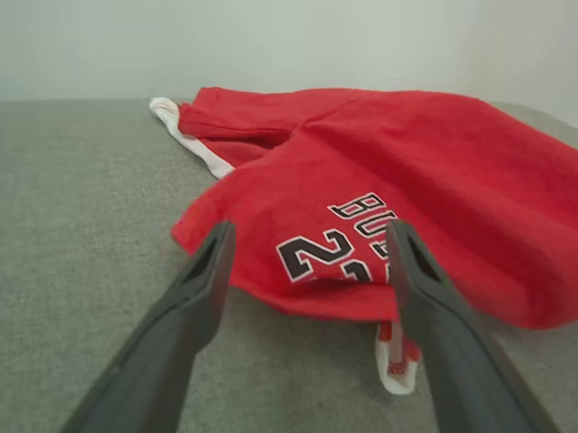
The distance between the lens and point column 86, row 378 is 13.6cm.
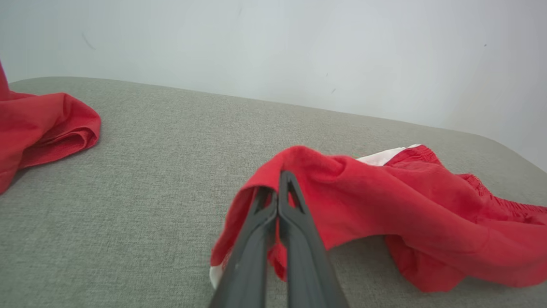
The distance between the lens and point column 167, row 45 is 49.3cm.
